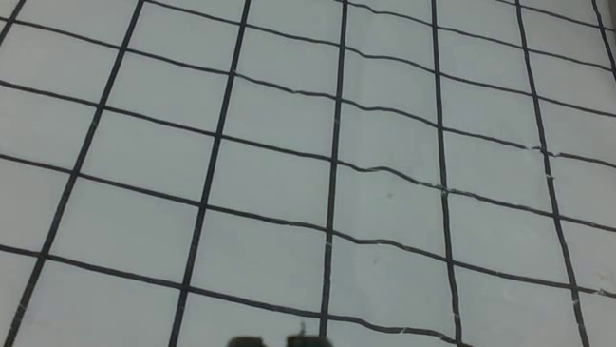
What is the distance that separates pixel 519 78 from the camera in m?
0.502

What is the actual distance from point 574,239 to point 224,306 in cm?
17.9

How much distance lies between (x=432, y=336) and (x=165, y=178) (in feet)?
0.446

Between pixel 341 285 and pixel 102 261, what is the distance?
101 mm

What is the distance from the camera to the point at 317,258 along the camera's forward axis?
37.5cm

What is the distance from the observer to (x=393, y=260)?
384 mm

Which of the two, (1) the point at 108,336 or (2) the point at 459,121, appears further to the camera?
(2) the point at 459,121

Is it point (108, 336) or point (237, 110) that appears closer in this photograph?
point (108, 336)

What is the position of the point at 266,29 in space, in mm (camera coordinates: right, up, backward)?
(-23, 80, -475)

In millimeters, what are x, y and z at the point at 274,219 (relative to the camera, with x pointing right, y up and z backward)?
(-15, -21, -384)

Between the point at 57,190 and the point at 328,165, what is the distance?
0.425 ft

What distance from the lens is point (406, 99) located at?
1.519 ft

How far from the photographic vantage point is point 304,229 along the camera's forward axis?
0.384 metres

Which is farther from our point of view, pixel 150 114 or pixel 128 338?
pixel 150 114

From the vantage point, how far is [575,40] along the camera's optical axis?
54.4 centimetres

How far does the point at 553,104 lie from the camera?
492 mm

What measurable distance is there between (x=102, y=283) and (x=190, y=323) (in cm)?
3.9

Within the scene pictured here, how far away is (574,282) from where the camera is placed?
0.400 meters

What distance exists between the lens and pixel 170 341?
32.9 cm

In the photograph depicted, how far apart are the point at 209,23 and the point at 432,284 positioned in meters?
0.193

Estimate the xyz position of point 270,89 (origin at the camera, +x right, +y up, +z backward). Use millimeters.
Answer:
(-20, 43, -443)
